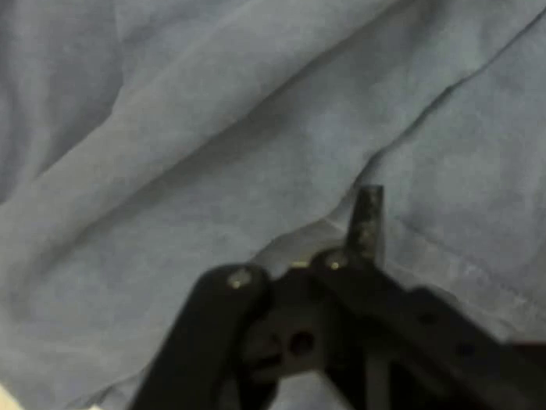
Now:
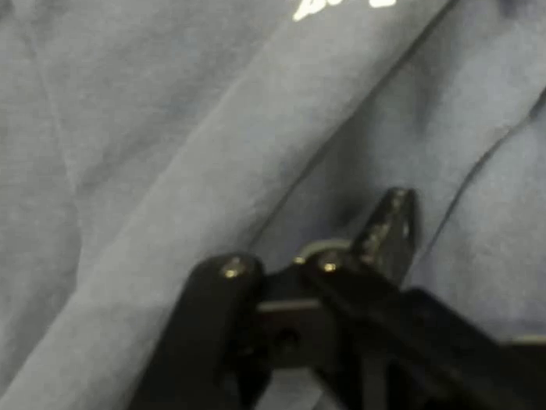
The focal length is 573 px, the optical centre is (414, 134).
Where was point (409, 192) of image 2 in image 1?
moved
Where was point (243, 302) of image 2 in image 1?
on the gripper
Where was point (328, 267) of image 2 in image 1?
on the gripper
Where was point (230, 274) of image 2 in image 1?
on the gripper
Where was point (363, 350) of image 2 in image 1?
on the gripper
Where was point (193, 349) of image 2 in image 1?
on the gripper
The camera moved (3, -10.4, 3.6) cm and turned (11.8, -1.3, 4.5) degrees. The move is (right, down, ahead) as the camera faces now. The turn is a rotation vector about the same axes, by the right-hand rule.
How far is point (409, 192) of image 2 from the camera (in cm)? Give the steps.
Match in image 1: it moved, so can't triangulate
Depth by eye ≈ 15.1 cm
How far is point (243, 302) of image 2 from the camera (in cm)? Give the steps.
Match in image 1: it moves with the camera, so can't triangulate
Depth by eye ≈ 10.4 cm
